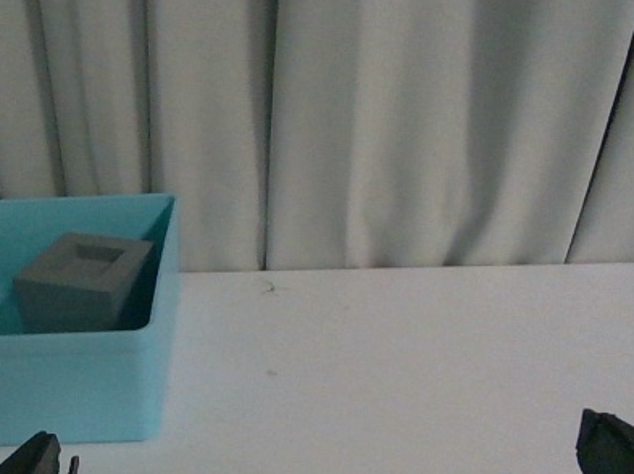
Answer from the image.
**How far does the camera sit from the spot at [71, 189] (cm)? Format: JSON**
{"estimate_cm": 61.7}

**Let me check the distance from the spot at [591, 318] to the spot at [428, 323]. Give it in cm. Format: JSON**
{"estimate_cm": 15.6}

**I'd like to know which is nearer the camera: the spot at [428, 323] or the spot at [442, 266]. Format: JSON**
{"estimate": "spot at [428, 323]"}

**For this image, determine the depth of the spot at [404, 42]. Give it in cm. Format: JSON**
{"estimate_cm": 60.2}

